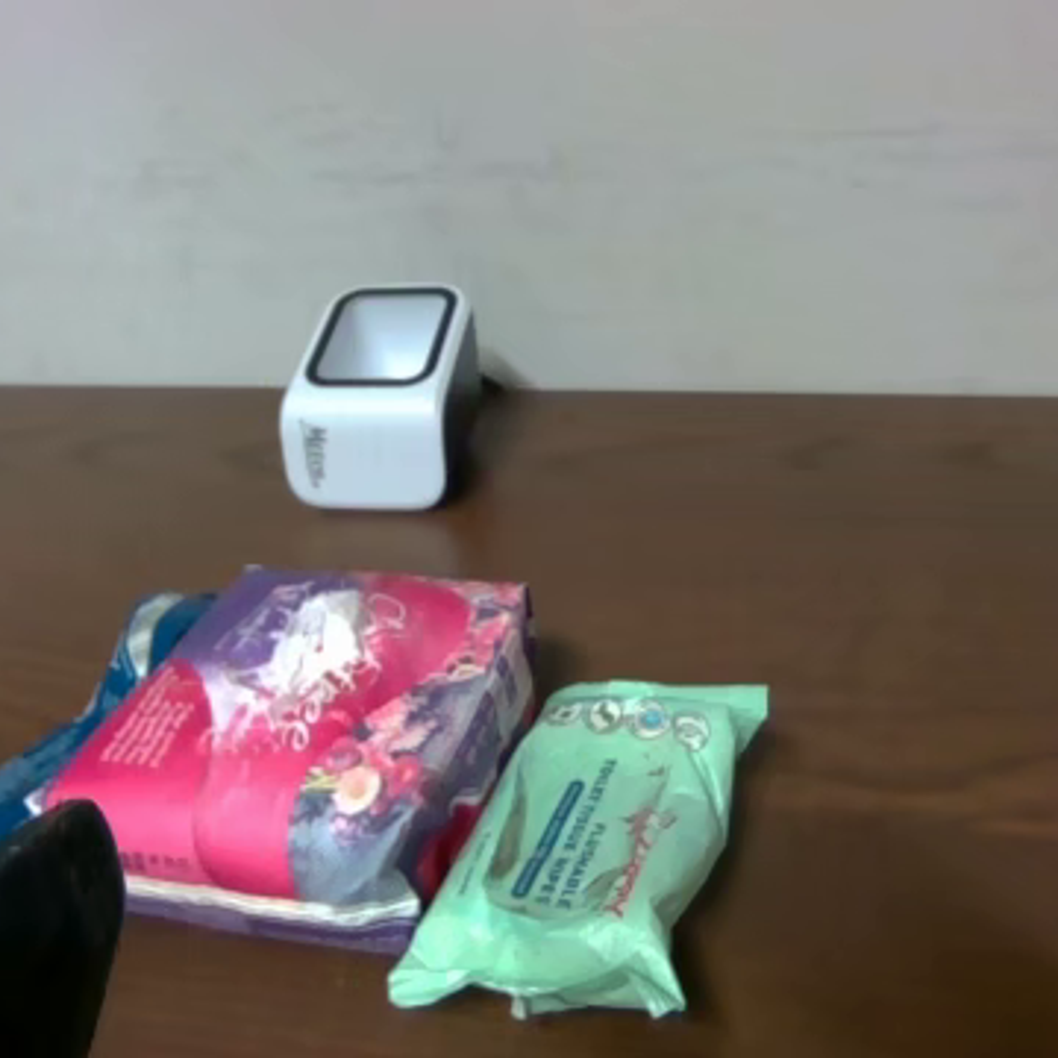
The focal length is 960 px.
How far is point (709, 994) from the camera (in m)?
0.261
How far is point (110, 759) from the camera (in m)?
0.272
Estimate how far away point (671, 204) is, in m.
0.549
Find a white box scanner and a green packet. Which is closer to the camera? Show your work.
White box scanner: at (389, 380), depth ≈ 48.2 cm
Green packet: at (592, 850), depth ≈ 26.6 cm
Compare the depths: 26.6 < 48.2
Closer to the camera: green packet
